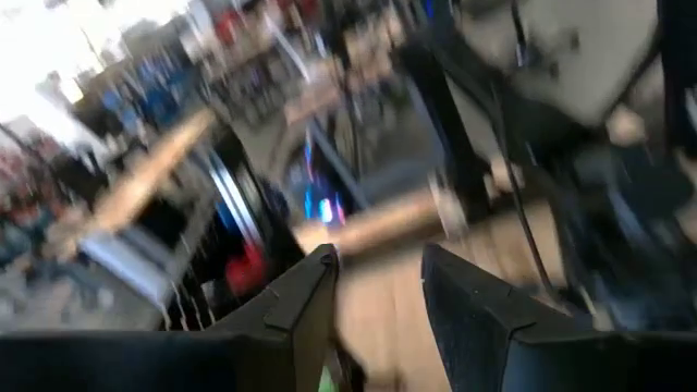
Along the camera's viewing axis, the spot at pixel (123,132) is 4.13 meters out.
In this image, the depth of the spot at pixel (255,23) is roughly 4.79 meters.
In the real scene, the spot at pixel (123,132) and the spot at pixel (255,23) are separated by 2.23 meters, point to point.
